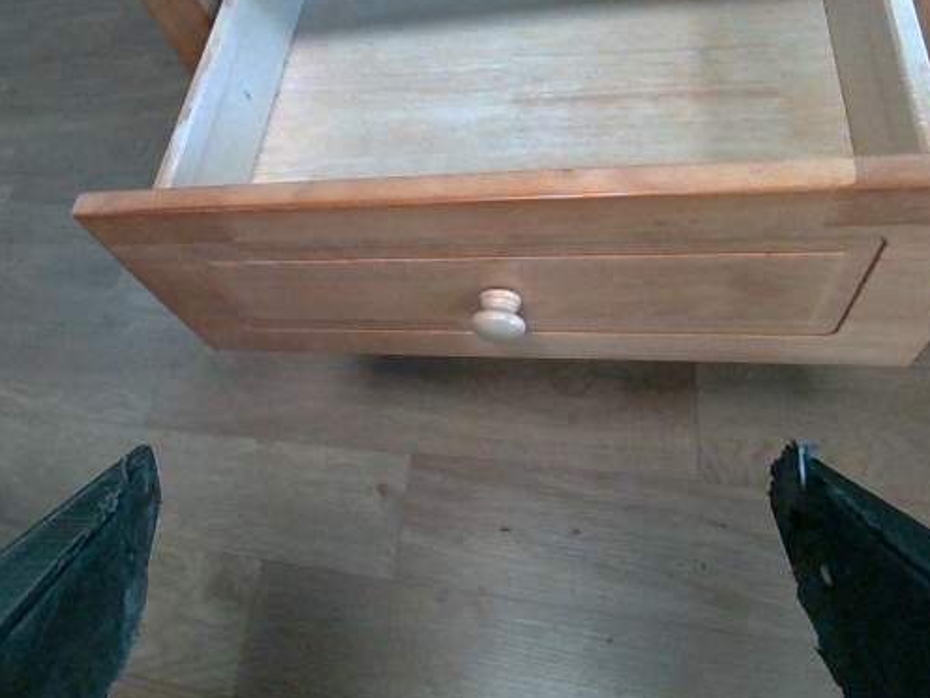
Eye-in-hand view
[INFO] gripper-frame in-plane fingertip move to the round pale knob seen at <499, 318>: right by 0.039m, down by 0.101m
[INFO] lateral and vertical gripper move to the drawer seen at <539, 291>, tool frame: right by 0.058m, down by 0.095m
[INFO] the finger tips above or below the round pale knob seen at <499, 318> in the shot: below
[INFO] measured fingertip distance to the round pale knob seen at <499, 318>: 0.229m
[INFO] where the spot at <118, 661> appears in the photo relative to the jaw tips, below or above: below
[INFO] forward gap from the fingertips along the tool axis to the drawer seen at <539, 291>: 0.215m
